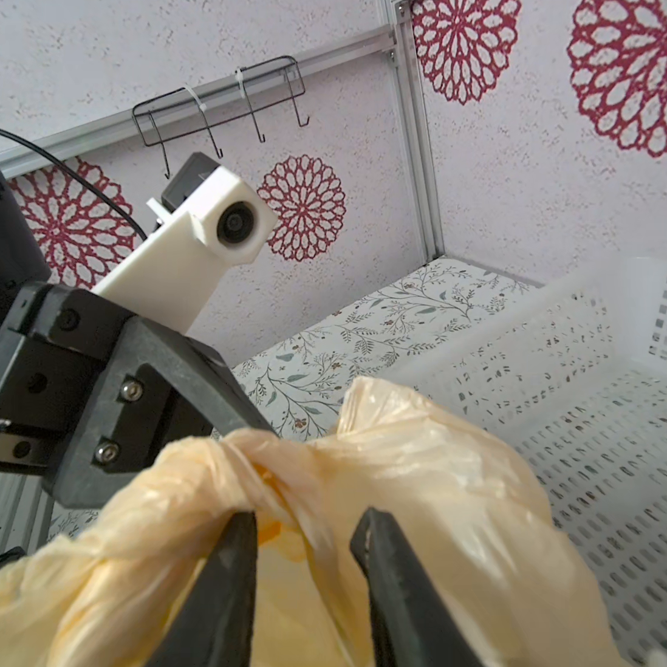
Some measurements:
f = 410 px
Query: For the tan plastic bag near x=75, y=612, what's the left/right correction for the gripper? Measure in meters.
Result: left: 0.046
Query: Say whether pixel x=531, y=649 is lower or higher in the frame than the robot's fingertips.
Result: lower
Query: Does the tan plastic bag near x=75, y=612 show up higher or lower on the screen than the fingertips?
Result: lower
